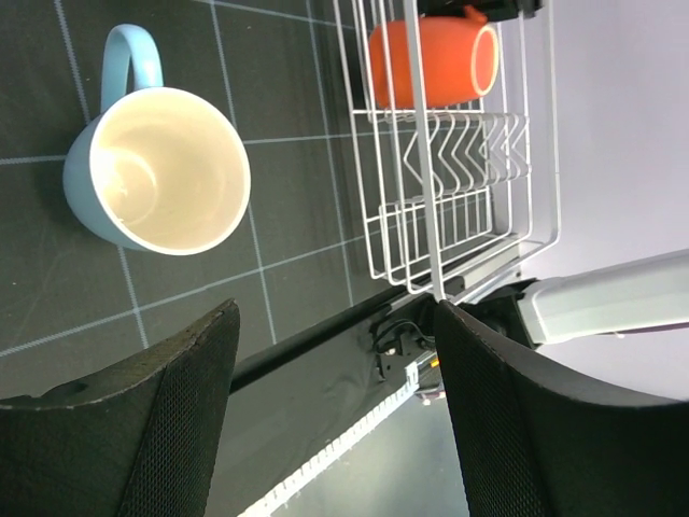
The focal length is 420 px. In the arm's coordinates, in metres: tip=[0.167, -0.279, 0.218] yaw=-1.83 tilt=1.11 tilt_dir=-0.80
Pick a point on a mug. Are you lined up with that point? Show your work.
Mug: pixel (156, 180)
Where the gripper would land, going straight down: (126, 287)
Offset right in the image ≈ 0.016 m
Offset up in the image ≈ 0.075 m
Image right, in the arm's axes = (cos(yaw), sin(yaw)) = (cos(-1.83), sin(-1.83)) = (-0.256, -0.967)
Image up, in the arm's axes = (-sin(yaw), cos(yaw)) = (0.967, -0.256)
Move = offset right × image right + offset up × image up = 0.016 × (-0.256, -0.967) + 0.075 × (0.967, -0.256) = (0.068, -0.035) m
Goal = tip + move = (0.167, -0.279) + (0.068, -0.035) = (0.235, -0.314) m
Distance to move = √(0.068² + (-0.035)²) = 0.076 m
Lined up (within 0.02 m)? 0.076 ≥ 0.02, so no
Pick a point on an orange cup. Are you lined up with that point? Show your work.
Orange cup: pixel (460, 49)
Where the gripper would land, going straight down: (126, 287)
Offset right in the image ≈ 0.209 m
Offset up in the image ≈ 0.191 m
Image right, in the arm's axes = (cos(yaw), sin(yaw)) = (cos(-1.83), sin(-1.83)) = (-0.256, -0.967)
Image up, in the arm's axes = (-sin(yaw), cos(yaw)) = (0.967, -0.256)
Move = offset right × image right + offset up × image up = 0.209 × (-0.256, -0.967) + 0.191 × (0.967, -0.256) = (0.131, -0.251) m
Goal = tip + move = (0.167, -0.279) + (0.131, -0.251) = (0.298, -0.530) m
Distance to move = √(0.131² + (-0.251)²) = 0.283 m
Lined up (within 0.02 m)? 0.283 ≥ 0.02, so no
